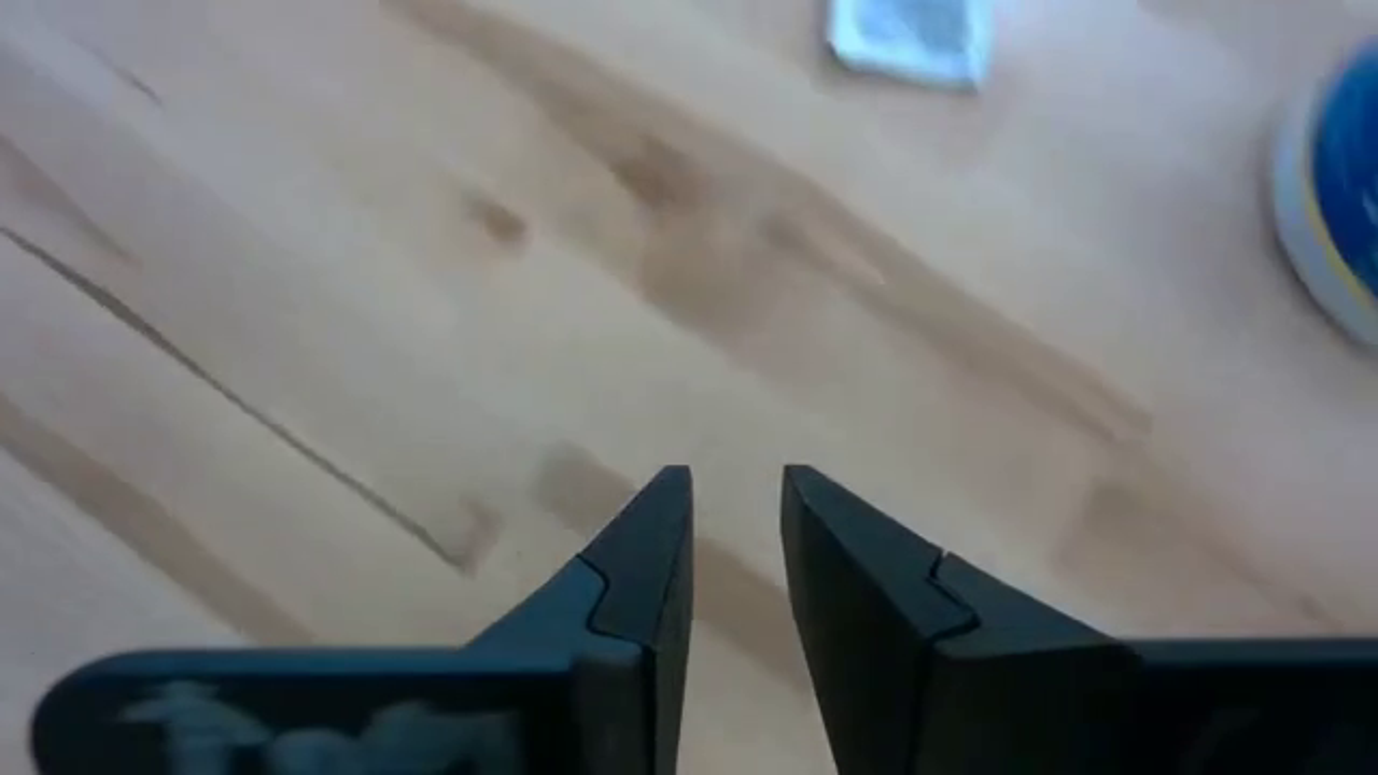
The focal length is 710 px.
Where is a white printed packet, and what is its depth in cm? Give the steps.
Position in the image: (907, 39)
Endpoints: (830, 44), (989, 44)
Size in pixels = 989 − 830 = 159 px
Actual size ≈ 5.0 cm
Depth = focal length × actual size ÷ size in pixels = 710 × 5.0 ÷ 159 = 22.3 cm
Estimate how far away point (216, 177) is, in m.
0.203
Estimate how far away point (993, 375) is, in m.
0.198
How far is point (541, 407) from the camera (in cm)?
19.2
